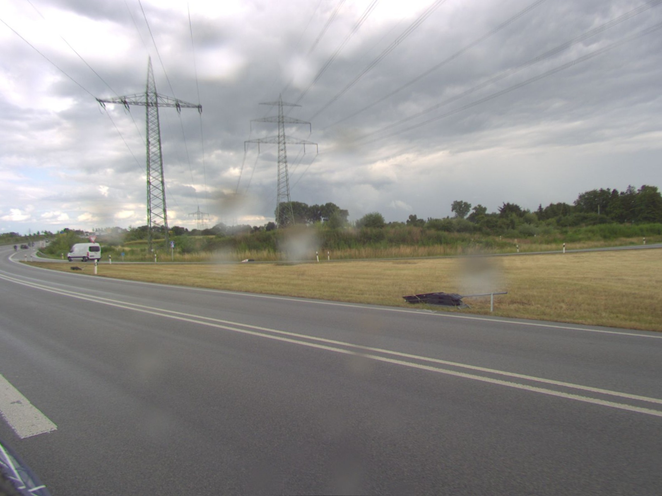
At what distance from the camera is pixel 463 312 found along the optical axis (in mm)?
9880

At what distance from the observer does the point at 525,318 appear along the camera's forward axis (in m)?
8.76

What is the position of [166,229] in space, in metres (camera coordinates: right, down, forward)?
(-28.06, -3.09, 70.28)

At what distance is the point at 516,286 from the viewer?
1485 cm

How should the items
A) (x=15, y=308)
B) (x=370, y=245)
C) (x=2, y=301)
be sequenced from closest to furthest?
(x=15, y=308)
(x=2, y=301)
(x=370, y=245)

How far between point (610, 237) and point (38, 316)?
264 ft

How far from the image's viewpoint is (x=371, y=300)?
12416mm

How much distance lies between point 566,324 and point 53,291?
18869 millimetres

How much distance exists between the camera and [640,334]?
6938 mm

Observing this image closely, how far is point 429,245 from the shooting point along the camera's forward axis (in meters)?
56.7

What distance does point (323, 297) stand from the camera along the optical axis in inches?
541

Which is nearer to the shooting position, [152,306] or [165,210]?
[152,306]

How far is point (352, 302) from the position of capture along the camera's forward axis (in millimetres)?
12149

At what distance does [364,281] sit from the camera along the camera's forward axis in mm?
19596

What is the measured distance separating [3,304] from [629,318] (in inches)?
674

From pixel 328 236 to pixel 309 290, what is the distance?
44.0m

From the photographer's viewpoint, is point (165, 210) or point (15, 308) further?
point (165, 210)

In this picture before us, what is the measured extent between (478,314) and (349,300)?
4.07m

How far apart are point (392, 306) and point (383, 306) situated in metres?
0.27

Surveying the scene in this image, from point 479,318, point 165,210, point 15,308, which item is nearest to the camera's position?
point 479,318

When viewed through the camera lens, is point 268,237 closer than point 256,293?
No

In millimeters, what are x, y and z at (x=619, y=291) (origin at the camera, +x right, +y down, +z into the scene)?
(8884, 1309, 12721)

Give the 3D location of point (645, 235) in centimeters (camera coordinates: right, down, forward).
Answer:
(5576, -217, 7316)
